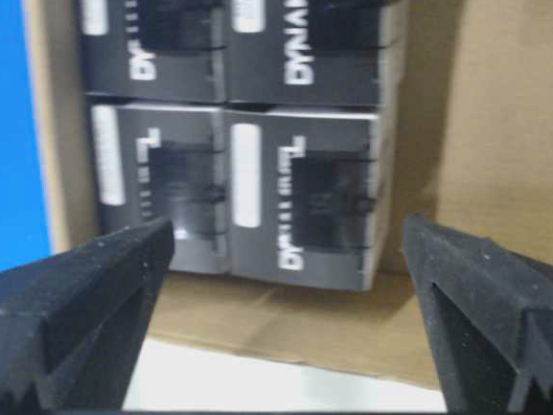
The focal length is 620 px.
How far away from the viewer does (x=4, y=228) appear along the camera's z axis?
11.96 inches

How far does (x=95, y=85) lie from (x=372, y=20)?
3.56 inches

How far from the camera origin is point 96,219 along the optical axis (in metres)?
0.22

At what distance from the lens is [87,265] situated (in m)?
0.11

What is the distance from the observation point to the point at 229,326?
22.0 cm

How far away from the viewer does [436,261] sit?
0.426 feet

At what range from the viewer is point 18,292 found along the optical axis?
97 mm

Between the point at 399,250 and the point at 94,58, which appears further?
the point at 399,250

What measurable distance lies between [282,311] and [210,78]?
9.0 cm

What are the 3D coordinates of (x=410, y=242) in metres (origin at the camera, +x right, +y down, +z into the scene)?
(0.032, 0.008, 0.148)

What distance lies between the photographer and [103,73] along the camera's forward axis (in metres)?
0.20

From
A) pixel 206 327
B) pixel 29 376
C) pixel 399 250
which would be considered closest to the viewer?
pixel 29 376

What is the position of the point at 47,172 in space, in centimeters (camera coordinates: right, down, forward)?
(-7.3, -1.1, 19.9)

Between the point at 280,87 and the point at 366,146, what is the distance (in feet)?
0.10

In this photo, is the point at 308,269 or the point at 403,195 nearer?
the point at 308,269

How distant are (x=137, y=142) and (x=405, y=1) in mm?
99

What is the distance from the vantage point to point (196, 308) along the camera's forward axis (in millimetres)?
232

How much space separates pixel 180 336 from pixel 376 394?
10.6cm

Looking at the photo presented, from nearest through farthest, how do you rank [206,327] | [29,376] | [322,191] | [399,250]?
[29,376] < [322,191] < [206,327] < [399,250]

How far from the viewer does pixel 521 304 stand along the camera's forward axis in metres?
0.09

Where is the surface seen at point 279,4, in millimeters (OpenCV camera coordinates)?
(1, -57, 175)

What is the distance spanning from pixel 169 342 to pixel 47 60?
3.91 inches

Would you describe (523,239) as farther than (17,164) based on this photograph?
No
